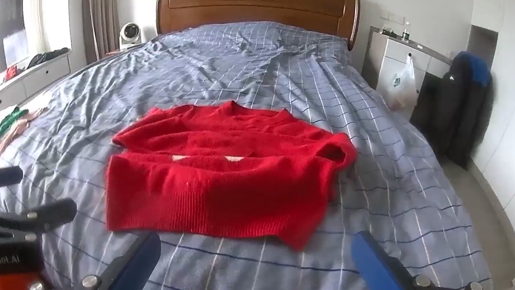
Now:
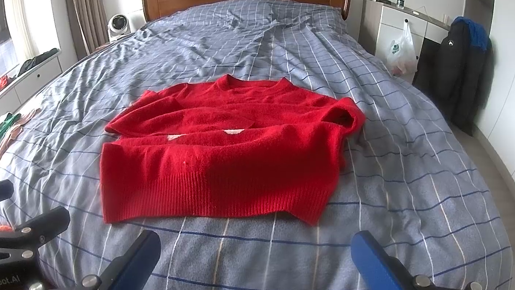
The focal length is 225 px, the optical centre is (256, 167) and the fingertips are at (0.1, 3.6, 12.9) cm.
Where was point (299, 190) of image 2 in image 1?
[289, 217]
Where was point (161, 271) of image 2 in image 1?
[157, 279]
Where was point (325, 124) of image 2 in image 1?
[318, 159]
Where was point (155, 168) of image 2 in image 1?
[159, 185]
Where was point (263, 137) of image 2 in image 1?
[261, 167]
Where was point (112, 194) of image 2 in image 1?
[116, 204]
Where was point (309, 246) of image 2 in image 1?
[294, 268]
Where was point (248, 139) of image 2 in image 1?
[246, 167]
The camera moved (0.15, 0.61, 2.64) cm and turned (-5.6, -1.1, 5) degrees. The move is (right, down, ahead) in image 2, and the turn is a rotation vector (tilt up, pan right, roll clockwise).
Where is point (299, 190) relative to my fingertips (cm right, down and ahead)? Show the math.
In image 1: (289, 217)
Lens distortion: small
With the camera's turn undone = (289, 217) rotated by (5.6, 1.1, -5) degrees = (296, 191)
Shift in x = 296 - 299 = -3 px, too small to triangulate
Estimated depth ~ 24.6 cm
Right of the camera = (x - centre x) * depth / focal length = (299 - 256) * 24.6 / 225 = 4.7 cm
Down from the camera = (y - centre y) * depth / focal length = (190 - 167) * 24.6 / 225 = 2.5 cm
From the fingertips = (right, down, depth) - fingertips = (4.7, 2.5, 24.6) - (0.1, 3.6, 12.9) = (4.6, -1.1, 11.7) cm
Between the fingers? no
